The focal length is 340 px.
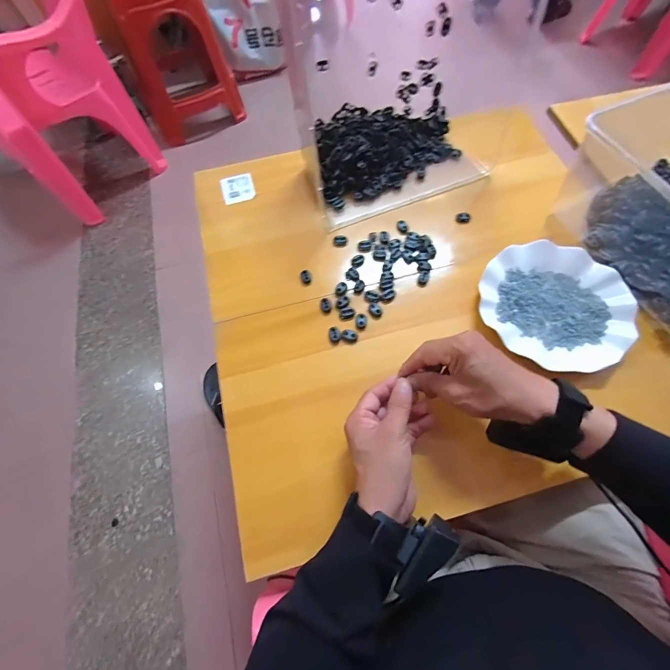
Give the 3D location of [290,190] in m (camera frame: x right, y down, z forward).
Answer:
(-0.069, -0.223, 0.528)

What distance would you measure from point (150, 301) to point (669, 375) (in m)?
1.182

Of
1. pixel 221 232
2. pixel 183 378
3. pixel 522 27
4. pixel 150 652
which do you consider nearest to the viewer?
pixel 221 232

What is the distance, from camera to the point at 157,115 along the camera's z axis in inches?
55.16

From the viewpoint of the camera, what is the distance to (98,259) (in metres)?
1.147

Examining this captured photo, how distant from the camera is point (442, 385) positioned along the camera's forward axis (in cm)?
33.2

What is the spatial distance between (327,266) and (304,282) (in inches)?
1.63

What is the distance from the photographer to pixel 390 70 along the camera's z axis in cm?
51.8

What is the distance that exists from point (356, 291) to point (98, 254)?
3.576 feet

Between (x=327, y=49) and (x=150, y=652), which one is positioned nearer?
(x=327, y=49)

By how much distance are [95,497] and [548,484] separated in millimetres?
958

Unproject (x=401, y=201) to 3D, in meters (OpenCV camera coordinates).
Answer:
(0.106, -0.214, 0.548)

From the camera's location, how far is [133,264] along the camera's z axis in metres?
1.125

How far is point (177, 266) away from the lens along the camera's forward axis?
3.751ft

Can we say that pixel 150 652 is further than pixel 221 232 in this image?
Yes

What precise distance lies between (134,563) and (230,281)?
72.0 cm

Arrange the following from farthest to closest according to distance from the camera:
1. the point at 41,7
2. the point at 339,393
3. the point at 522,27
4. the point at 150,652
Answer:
1. the point at 522,27
2. the point at 41,7
3. the point at 150,652
4. the point at 339,393

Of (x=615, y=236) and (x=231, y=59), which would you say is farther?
(x=231, y=59)

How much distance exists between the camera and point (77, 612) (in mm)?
739

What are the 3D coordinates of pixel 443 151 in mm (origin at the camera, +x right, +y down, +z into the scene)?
(180, -305, 567)

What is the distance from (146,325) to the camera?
1013 mm

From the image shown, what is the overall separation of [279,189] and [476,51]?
6.793 ft

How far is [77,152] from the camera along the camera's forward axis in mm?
1569
